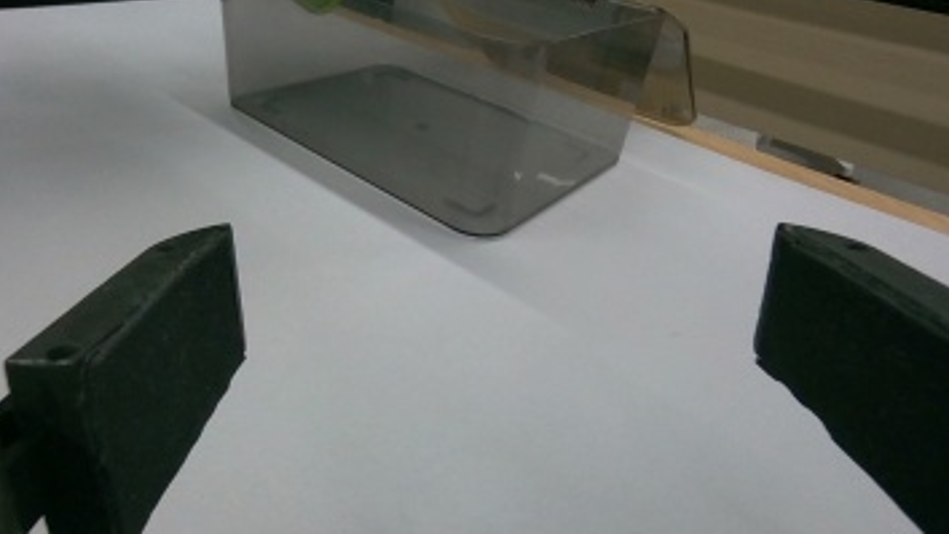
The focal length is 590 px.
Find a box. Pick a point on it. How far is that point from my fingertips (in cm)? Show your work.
Where the fingertips would meet: pixel (495, 245), depth ≈ 11.2 cm
Box: pixel (451, 73), depth ≈ 25.5 cm
Forward = object depth - fingertip depth = 25.5 - 11.2 = 14.3 cm
Right of the fingertips ≈ -0.8 cm
Down from the fingertips ≈ -6.6 cm
Straight-line distance = sqrt(forward^2 + right^2 + down^2) = sqrt(14.3^2 + (-0.8)^2 + (-6.6)^2) = 15.8 cm
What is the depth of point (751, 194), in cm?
37.1
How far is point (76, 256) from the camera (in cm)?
24.0
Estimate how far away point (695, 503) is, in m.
0.18
